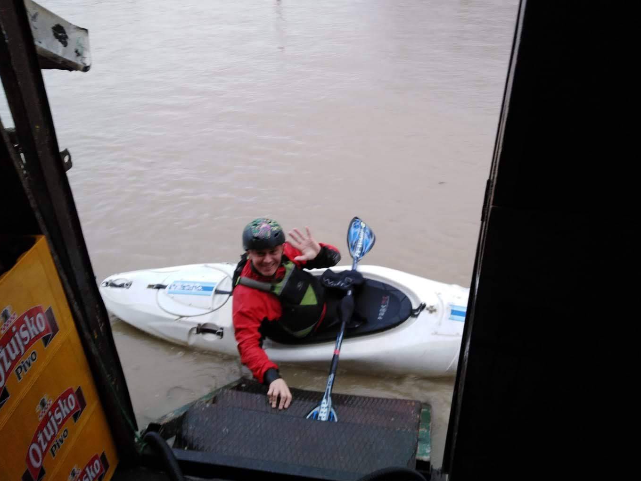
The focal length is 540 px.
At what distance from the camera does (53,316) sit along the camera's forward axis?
1709mm

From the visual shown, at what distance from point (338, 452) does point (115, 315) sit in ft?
9.83

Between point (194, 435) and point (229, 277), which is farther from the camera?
point (229, 277)

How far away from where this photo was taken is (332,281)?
392 centimetres

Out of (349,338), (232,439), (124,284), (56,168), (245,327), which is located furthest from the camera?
(124,284)

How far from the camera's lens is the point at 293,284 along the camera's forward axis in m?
3.40

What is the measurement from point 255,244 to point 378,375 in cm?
151

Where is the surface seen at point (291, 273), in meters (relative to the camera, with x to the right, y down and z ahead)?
(-0.18, 0.21, 3.41)

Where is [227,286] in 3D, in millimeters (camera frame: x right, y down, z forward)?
(-744, 372, 4364)

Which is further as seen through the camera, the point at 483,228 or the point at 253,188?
the point at 253,188

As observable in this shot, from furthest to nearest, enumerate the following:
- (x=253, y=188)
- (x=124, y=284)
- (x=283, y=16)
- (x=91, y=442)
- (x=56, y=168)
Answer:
(x=283, y=16)
(x=253, y=188)
(x=124, y=284)
(x=91, y=442)
(x=56, y=168)

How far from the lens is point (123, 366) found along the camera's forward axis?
14.8 feet

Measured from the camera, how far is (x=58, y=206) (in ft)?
5.56

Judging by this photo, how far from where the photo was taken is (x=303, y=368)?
4.02 meters

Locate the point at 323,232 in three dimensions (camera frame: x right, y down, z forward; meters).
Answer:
(0.03, -0.09, 6.10)

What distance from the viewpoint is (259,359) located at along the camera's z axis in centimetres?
320

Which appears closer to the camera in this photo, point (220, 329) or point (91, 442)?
point (91, 442)

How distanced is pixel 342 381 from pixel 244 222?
286cm

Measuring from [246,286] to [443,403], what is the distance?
1692 millimetres

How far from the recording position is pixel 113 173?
7.60 m

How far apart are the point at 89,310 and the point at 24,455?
494 mm

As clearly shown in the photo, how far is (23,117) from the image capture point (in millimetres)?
1513

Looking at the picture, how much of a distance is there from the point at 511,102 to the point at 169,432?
7.48 ft
